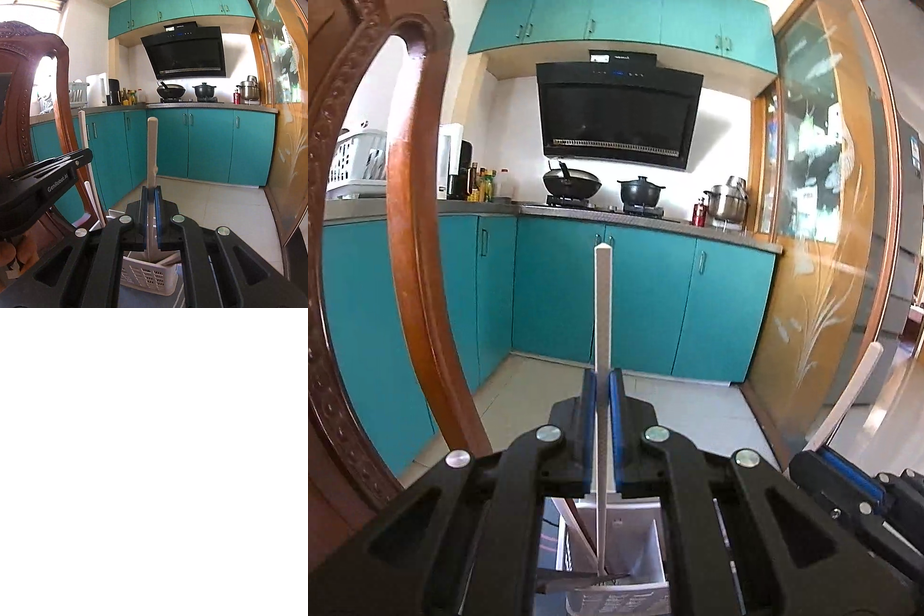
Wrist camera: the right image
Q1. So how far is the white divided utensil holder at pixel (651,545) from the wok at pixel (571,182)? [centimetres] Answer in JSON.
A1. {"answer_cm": 143.2}

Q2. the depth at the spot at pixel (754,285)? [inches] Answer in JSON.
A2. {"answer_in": 51.3}

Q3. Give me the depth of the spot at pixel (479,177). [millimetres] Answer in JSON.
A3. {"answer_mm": 1530}

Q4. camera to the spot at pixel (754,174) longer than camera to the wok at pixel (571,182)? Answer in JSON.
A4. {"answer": true}

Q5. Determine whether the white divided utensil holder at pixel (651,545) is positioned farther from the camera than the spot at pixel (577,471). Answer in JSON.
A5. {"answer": true}

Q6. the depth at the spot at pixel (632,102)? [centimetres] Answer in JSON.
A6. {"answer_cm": 129.9}

